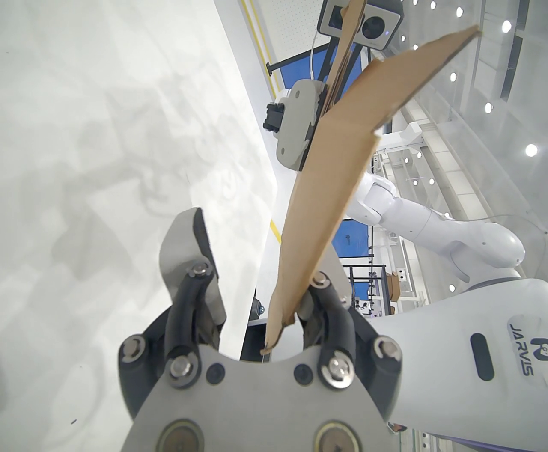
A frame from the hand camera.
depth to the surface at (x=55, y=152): 152 millimetres
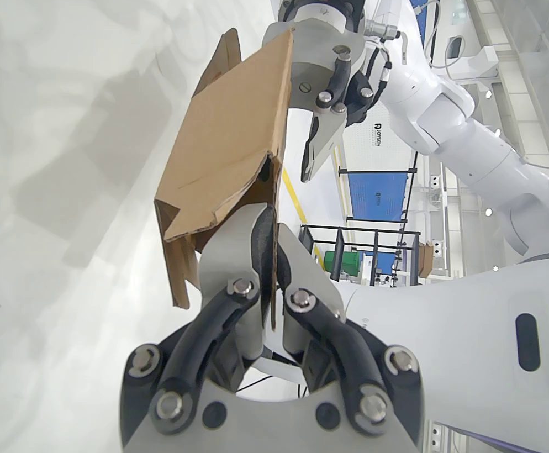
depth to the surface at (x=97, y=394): 210 millimetres
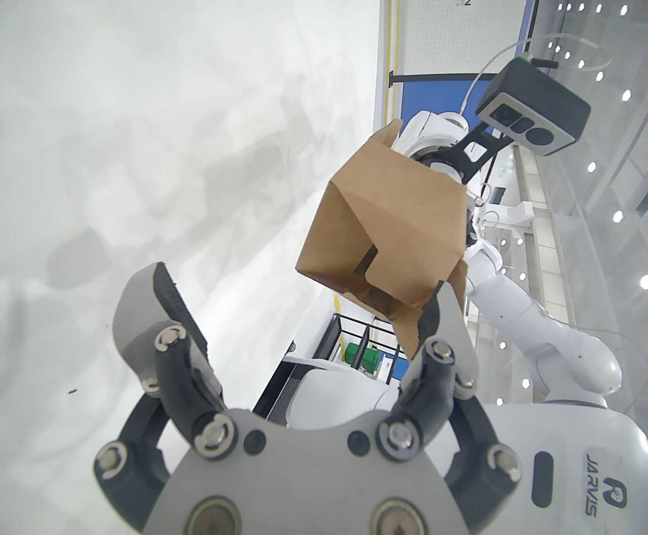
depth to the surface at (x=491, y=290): 476 millimetres
